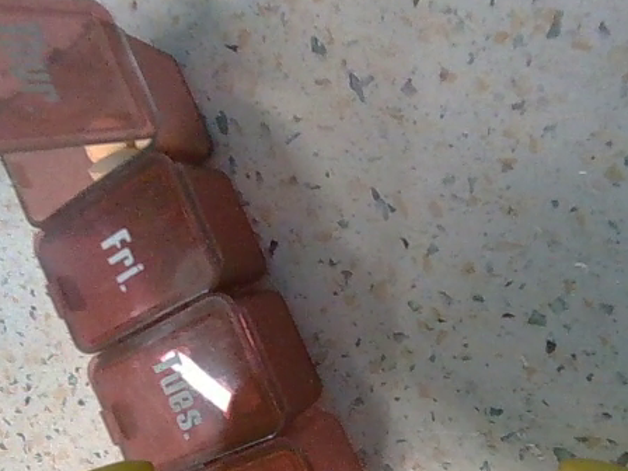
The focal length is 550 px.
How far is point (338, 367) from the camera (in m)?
0.12
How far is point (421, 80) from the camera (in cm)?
10.5
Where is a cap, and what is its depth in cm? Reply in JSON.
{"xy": [209, 383], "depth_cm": 10.1}
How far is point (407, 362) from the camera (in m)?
0.11
